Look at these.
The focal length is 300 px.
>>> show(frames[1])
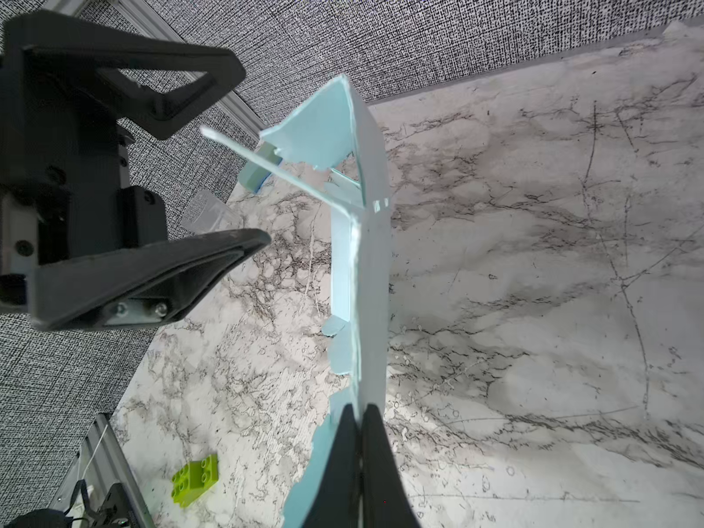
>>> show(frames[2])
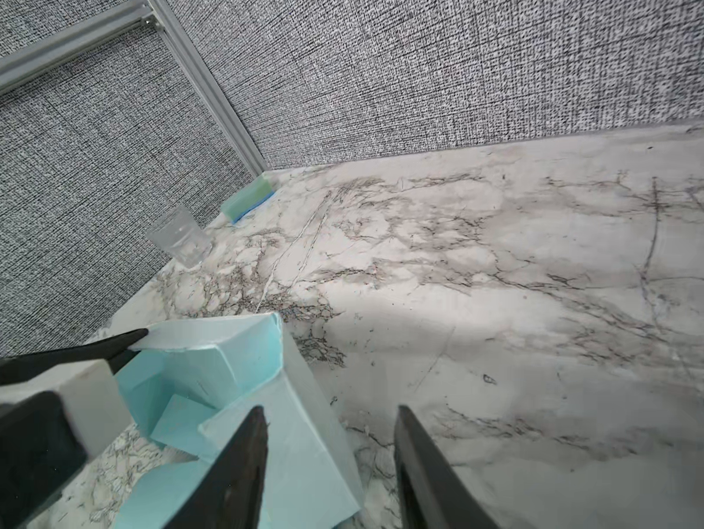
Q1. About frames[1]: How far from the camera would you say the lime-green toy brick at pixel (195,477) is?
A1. It's about 15.6 in away.

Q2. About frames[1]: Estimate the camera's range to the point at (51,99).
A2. Its depth is about 5.1 in.

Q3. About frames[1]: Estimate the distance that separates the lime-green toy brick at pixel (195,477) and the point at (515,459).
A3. 15.1 in or so.

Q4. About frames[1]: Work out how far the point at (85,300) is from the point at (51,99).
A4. Around 3.4 in, point to point.

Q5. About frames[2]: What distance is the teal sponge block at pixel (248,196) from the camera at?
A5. The camera is 23.5 in from the teal sponge block at pixel (248,196).

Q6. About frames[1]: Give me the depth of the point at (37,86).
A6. That's 4.9 in.

